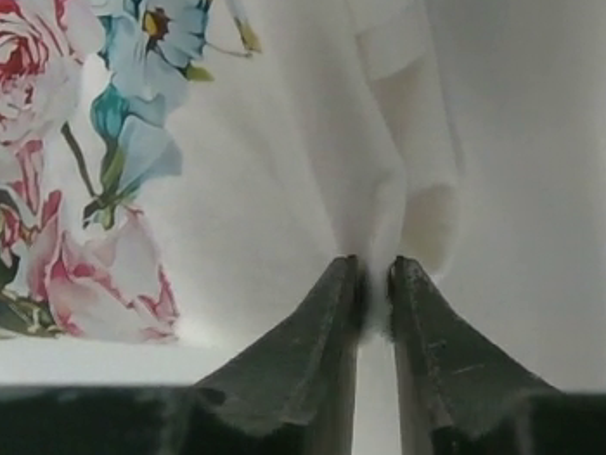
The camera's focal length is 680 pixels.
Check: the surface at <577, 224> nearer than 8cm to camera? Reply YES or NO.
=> NO
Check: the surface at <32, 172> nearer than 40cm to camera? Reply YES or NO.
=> YES
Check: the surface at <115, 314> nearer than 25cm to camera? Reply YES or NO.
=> YES
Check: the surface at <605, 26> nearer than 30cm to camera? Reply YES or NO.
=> YES
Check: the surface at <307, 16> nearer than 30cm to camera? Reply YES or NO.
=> YES
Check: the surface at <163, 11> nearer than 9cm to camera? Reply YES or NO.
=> NO
